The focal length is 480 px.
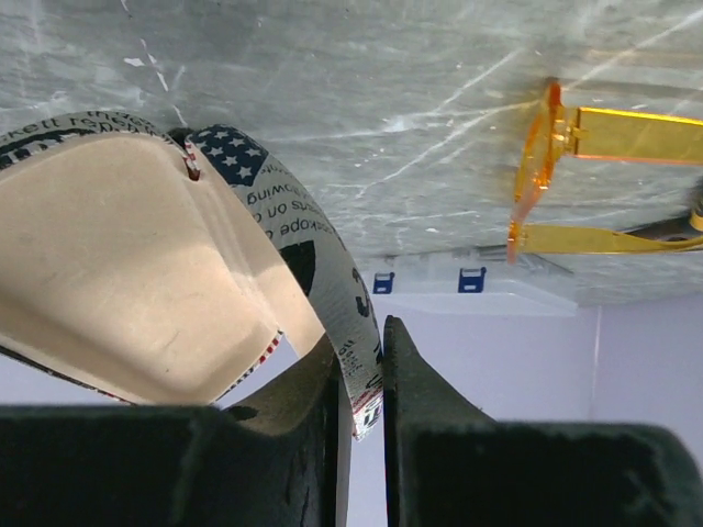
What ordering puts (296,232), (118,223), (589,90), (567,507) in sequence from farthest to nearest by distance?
(589,90)
(118,223)
(296,232)
(567,507)

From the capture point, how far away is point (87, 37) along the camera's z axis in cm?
20.5

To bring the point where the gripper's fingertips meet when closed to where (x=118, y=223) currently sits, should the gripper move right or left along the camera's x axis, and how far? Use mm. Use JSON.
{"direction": "left", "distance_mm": 62}

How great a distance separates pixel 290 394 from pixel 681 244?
307 mm

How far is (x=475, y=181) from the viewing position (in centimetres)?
28.8

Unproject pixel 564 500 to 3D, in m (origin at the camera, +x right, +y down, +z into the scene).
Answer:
(0.014, 0.015, 0.029)

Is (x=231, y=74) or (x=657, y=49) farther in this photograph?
(x=231, y=74)

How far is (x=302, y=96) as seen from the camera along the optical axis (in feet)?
0.731

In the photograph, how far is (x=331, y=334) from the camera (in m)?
0.099

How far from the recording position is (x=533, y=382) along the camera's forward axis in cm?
68.7

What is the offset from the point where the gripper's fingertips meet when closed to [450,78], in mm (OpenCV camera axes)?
(34, -93, 40)

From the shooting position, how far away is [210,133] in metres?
0.102

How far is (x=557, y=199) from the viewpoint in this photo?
0.972ft

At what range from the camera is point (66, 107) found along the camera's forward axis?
278 millimetres

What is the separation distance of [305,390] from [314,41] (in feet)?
0.471

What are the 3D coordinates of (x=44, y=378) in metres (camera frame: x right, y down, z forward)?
(-0.374, 0.140, 0.608)

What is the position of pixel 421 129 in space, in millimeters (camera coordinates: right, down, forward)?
(35, -67, 235)

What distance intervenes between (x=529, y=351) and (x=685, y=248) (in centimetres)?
41.0

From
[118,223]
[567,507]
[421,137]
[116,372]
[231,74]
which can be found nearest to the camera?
[567,507]

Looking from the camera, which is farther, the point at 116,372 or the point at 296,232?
the point at 116,372

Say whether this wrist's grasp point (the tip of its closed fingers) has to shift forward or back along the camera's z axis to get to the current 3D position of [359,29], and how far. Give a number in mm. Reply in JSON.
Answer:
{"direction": "forward", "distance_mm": 21}

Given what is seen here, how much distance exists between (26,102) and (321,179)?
0.171 metres

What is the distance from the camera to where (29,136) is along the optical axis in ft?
0.318

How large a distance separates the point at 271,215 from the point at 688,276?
0.477 m

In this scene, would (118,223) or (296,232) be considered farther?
(118,223)

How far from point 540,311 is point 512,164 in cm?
28.1

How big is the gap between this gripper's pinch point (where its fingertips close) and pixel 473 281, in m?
0.295
